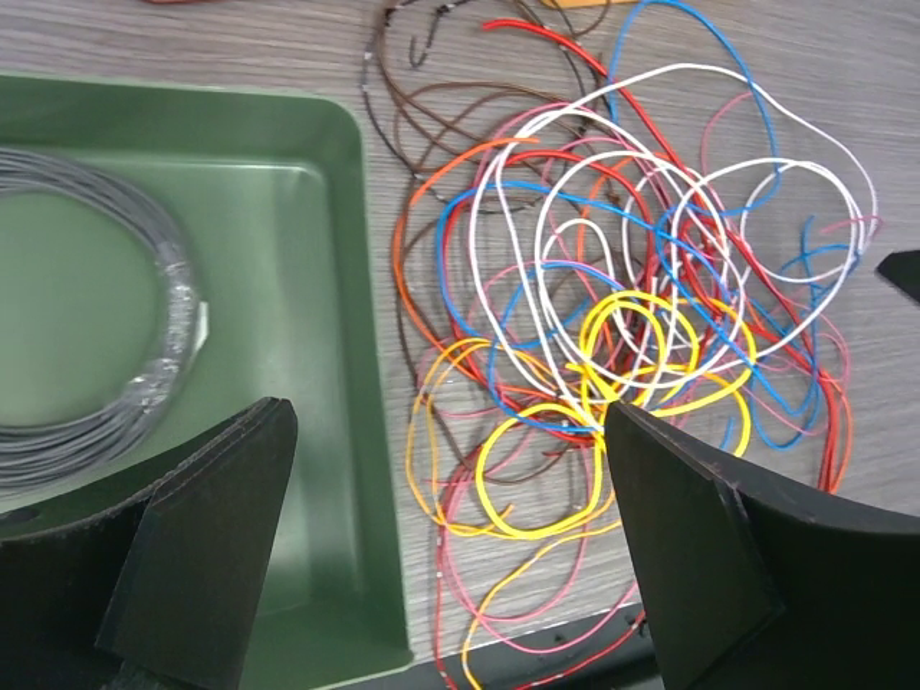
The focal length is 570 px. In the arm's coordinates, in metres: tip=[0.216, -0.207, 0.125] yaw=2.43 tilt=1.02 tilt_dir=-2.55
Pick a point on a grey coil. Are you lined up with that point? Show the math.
Grey coil: at (39, 456)
Where the gripper would land if lowered straight down: (385, 412)
Gap right in the picture: about -0.114 m
Gap up in the picture: about -0.015 m
Picture right, in the arm's axes = (cos(yaw), sin(yaw)) = (cos(2.43), sin(2.43)) = (-0.757, 0.653)
Picture up, in the arm's axes = (-sin(yaw), cos(yaw)) = (-0.653, -0.757)
Move = gap right * picture right + gap up * picture up = -0.114 * (-0.757, 0.653) + (-0.015) * (-0.653, -0.757) = (0.096, -0.063) m
Target = tip + move = (0.216, -0.207) + (0.096, -0.063) = (0.312, -0.270) m
Length of the move = sqrt(0.096^2 + (-0.063)^2) = 0.115 m
Lined up (within 0.02 m)? 0.115 >= 0.02, so no
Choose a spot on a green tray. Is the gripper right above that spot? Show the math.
Green tray: at (256, 171)
Where the gripper would land if lowered straight down: (385, 412)
Gap right in the picture: about -0.044 m
Gap up in the picture: about 0.100 m
Picture right, in the arm's axes = (cos(yaw), sin(yaw)) = (cos(2.43), sin(2.43)) = (-0.757, 0.653)
Picture up, in the arm's axes = (-sin(yaw), cos(yaw)) = (-0.653, -0.757)
Move = gap right * picture right + gap up * picture up = -0.044 * (-0.757, 0.653) + 0.100 * (-0.653, -0.757) = (-0.032, -0.104) m
Target = tip + move = (0.216, -0.207) + (-0.032, -0.104) = (0.184, -0.311) m
Length of the move = sqrt((-0.032)^2 + (-0.104)^2) = 0.109 m
Lined up (within 0.02 m)? 0.109 >= 0.02, so no
